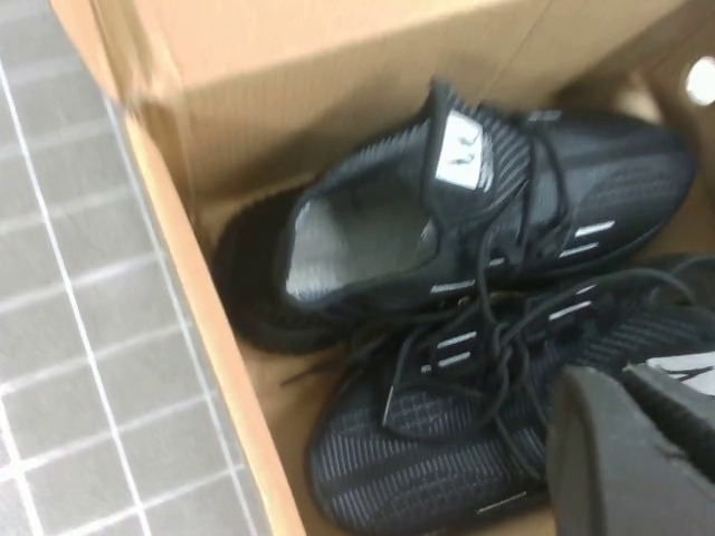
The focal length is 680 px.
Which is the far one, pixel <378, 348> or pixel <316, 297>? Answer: Pixel <378, 348> is more distant.
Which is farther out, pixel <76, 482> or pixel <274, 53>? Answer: I'd go with pixel <76, 482>.
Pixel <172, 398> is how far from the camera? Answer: Maybe 14in.
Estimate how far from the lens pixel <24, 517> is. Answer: Close to 13in.
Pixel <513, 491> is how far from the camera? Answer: Its depth is about 12in.
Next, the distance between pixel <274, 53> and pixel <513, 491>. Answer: About 9in apart.
